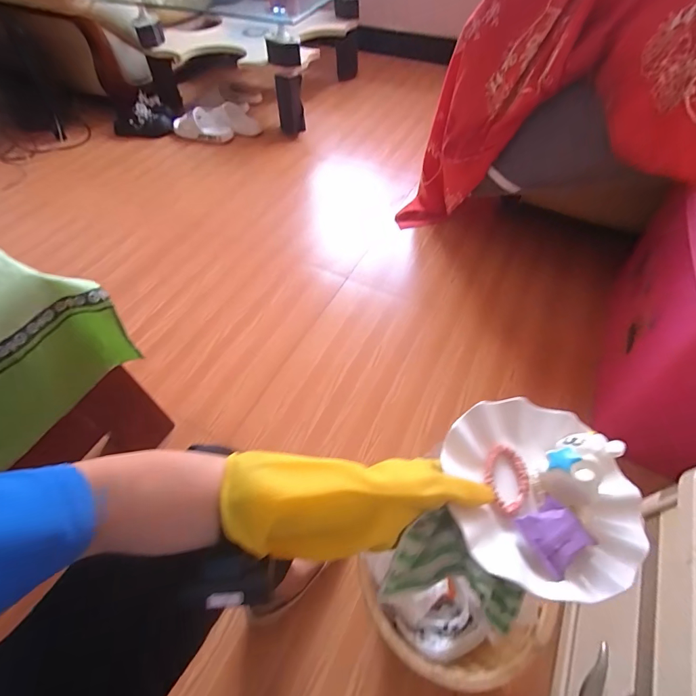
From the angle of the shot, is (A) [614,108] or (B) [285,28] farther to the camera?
(B) [285,28]

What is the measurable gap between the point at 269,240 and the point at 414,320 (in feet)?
1.912

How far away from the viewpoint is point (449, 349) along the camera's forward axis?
1037 millimetres

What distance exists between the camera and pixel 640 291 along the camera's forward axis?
949mm

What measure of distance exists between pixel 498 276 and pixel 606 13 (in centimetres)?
60.5

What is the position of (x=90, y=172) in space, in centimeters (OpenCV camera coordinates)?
(-113.3, -77.0, 167.2)

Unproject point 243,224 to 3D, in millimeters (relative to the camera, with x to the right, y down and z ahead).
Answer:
(-373, -441, 1356)

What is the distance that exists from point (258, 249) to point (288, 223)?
0.151 m

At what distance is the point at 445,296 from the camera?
44.46 inches

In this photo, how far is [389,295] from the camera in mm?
1144

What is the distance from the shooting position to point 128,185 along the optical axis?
1618 mm

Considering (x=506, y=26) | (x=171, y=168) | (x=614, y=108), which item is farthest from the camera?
(x=171, y=168)

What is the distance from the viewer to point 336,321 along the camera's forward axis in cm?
110.5

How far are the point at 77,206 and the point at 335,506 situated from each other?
5.954 feet

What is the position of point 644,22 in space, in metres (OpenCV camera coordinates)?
(0.539, -0.591, 0.691)

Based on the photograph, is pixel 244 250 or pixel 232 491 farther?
pixel 244 250

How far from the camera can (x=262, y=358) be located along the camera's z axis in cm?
104.0

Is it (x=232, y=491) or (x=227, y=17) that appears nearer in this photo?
(x=232, y=491)

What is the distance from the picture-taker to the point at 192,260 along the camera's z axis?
125.6 cm

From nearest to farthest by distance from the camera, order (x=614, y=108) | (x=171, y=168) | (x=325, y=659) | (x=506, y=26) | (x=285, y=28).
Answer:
(x=325, y=659) < (x=614, y=108) < (x=506, y=26) < (x=285, y=28) < (x=171, y=168)

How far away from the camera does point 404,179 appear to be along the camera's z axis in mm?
1478

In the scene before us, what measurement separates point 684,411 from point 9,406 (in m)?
1.088
